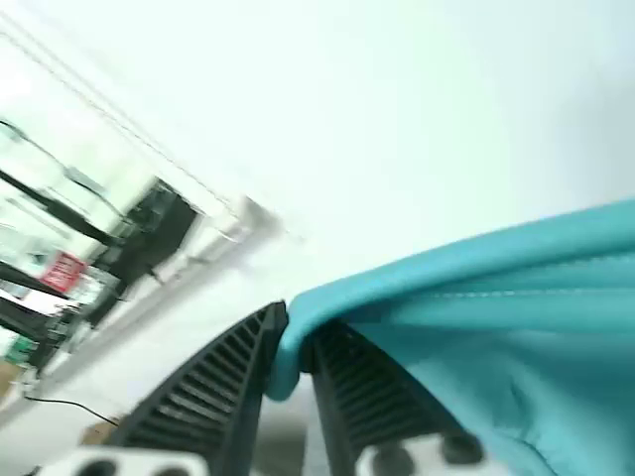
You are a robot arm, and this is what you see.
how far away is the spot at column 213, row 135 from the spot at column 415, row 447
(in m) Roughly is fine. 0.44 m
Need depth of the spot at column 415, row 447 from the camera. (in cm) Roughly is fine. 8 cm
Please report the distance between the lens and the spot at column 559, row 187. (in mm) 491 mm
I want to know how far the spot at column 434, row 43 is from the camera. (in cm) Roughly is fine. 41 cm
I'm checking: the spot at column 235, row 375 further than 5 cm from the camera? yes
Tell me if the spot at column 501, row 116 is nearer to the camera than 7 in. no
